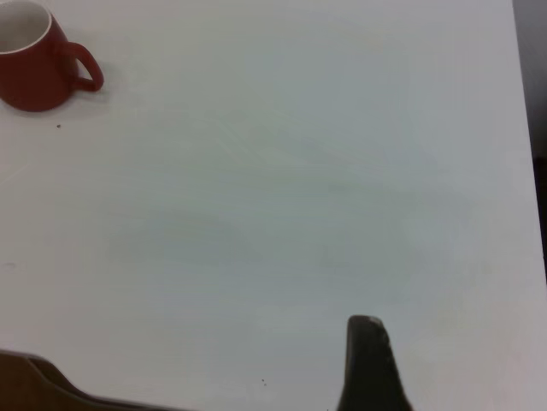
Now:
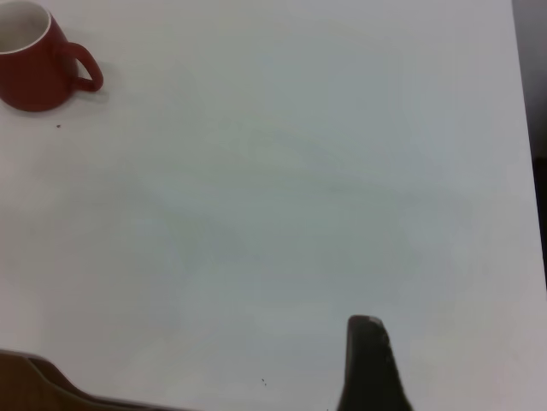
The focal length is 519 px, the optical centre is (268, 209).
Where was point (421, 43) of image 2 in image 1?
[422, 42]
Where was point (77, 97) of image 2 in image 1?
[77, 97]
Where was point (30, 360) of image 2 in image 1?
[30, 361]
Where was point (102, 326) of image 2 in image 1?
[102, 326]
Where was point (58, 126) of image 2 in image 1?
[58, 126]
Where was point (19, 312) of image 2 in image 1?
[20, 312]
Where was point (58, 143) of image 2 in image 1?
[58, 143]
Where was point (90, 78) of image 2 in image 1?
[90, 78]
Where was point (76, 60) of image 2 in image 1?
[76, 60]
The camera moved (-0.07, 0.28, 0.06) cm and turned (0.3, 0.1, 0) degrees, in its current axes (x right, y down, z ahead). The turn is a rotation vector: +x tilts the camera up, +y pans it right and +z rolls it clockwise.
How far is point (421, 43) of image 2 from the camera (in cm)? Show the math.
In image 1: (422, 42)
Lens distortion: small
With the camera's turn undone = (422, 42) rotated by (-0.3, -0.1, 0) degrees = (421, 45)
Disparity in y = 45 − 43 = 2 px, too small to triangulate
Depth ≈ 63.8 cm
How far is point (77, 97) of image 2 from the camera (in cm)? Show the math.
In image 1: (77, 97)
Lens distortion: small
With the camera's turn undone = (77, 97) rotated by (-0.3, -0.1, 0) degrees = (76, 100)
Disparity in y = 100 − 97 = 3 px, too small to triangulate
Depth ≈ 59.0 cm
